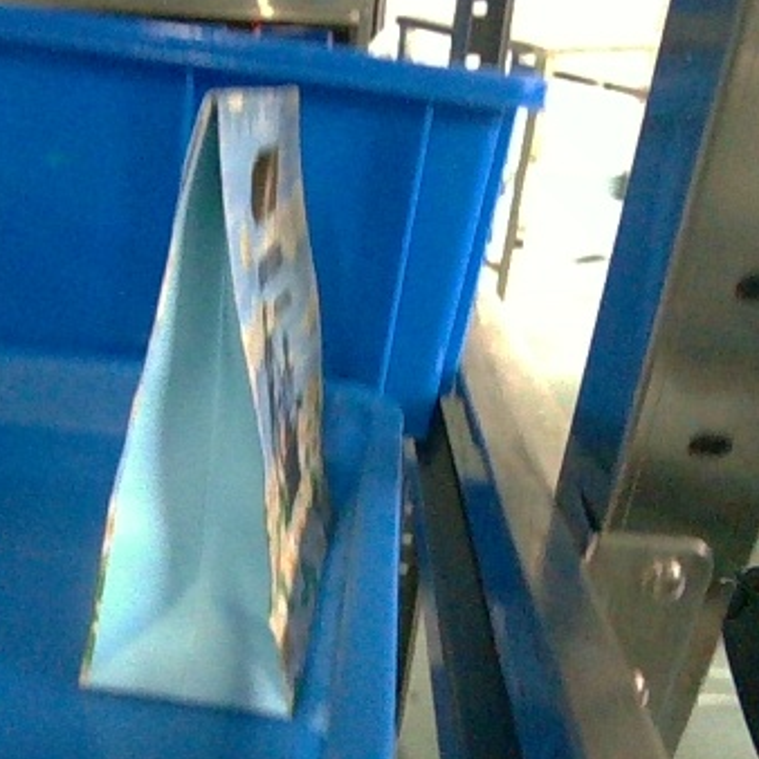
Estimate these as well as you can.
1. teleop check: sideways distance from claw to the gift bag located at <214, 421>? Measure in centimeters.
Left 2.8 cm
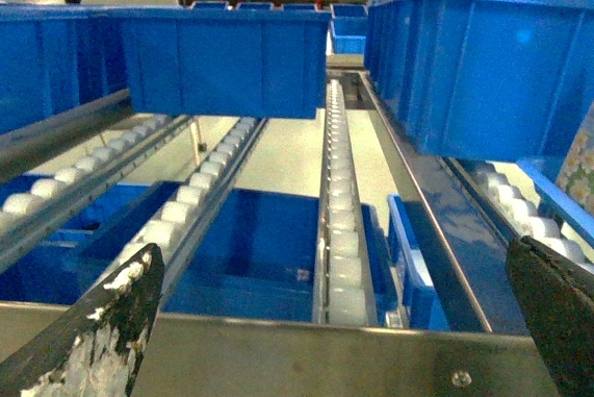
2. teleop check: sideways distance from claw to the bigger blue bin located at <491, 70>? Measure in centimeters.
Right 17.5 cm
